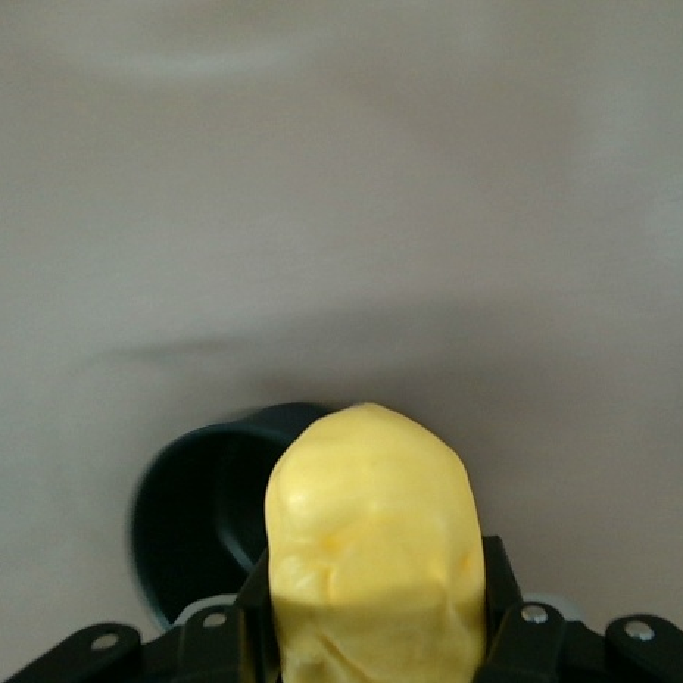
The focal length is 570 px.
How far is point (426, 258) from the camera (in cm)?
35.8
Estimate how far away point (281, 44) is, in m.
0.362
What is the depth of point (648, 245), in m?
0.333
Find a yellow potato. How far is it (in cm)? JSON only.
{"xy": [373, 526], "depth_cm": 12.5}
